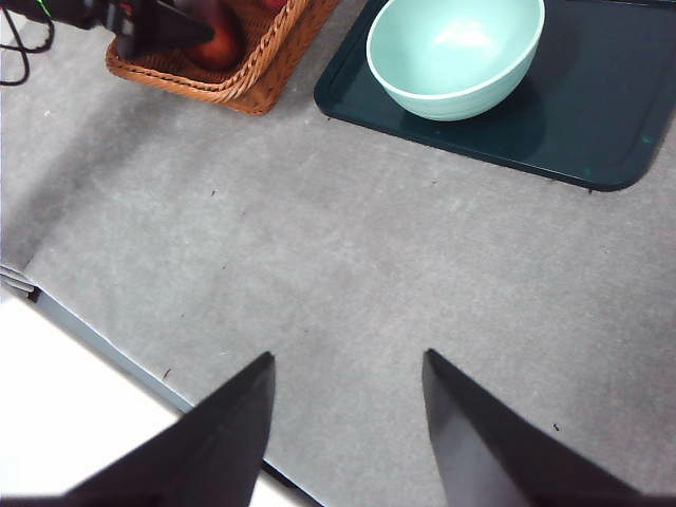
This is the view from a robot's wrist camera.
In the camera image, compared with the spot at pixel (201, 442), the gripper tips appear higher.
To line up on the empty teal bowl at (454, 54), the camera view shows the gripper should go up.
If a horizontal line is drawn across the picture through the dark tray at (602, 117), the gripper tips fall below it.
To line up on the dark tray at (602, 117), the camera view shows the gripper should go up.
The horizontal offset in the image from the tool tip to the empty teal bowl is 9 cm to the right.
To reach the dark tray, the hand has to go right.
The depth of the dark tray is 32 cm.
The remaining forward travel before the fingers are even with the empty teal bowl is 31 cm.
